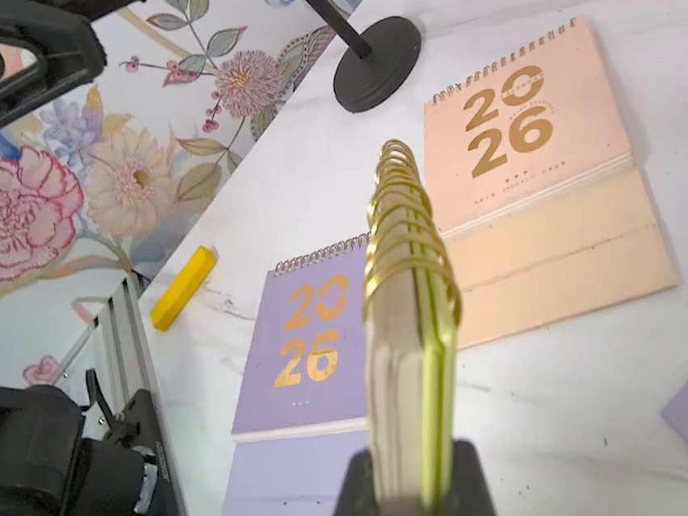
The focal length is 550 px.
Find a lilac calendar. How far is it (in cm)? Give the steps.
Pixel: (303, 381)
Opposite edges: (299, 257), (300, 436)
Size in pixels = sqrt((300 - 299)^2 + (436 - 257)^2) = 179 px
Real size: about 14.3 cm
Distance = focal length * real size / size in pixels = 550 * 14.3 / 179 = 43.9 cm
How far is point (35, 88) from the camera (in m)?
0.143
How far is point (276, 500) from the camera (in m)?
0.384
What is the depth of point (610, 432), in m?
0.275
